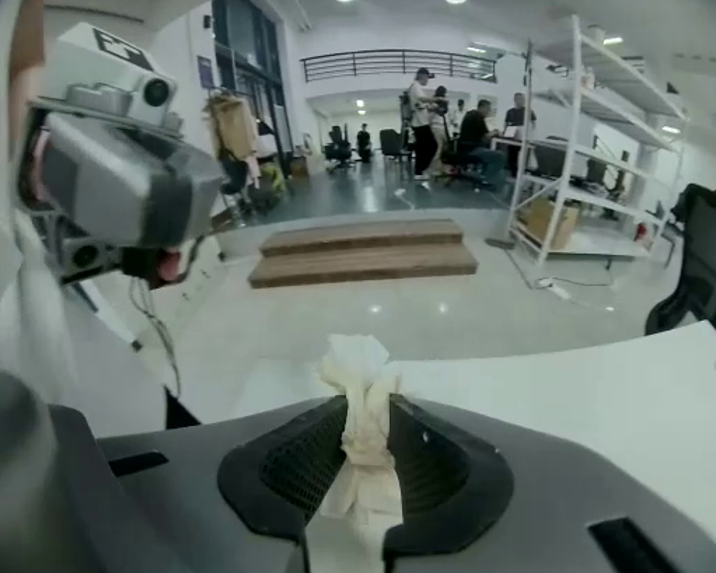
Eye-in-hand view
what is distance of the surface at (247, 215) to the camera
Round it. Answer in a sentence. The estimated depth of the surface at (247, 215) from the camera is 2.3 metres.
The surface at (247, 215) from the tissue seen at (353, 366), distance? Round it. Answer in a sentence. Going straight from the surface at (247, 215) to the tissue seen at (353, 366) covers 2.7 metres.
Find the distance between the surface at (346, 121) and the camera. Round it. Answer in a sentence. Looking through the camera, the surface at (346, 121) is about 4.0 metres away.
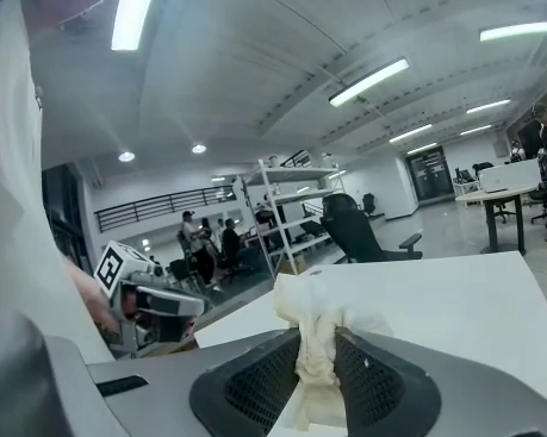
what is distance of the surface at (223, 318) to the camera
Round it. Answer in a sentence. The estimated depth of the surface at (223, 318) from the camera is 0.6 metres.
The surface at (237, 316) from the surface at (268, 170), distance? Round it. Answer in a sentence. Going straight from the surface at (237, 316) to the surface at (268, 170) covers 2.3 metres.
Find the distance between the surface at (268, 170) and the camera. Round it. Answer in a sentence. Looking through the camera, the surface at (268, 170) is about 2.6 metres away.
